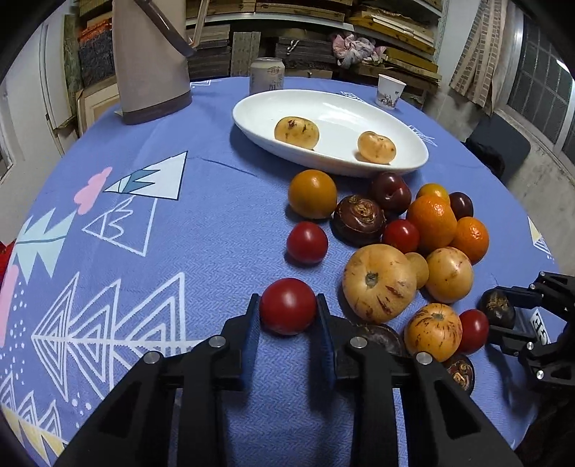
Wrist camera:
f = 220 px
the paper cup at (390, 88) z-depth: 393mm
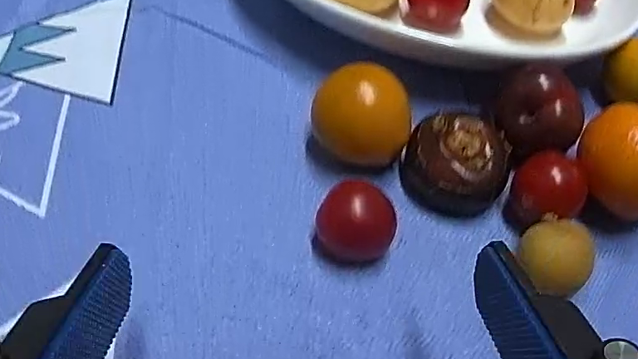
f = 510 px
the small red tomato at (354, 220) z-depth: 163mm
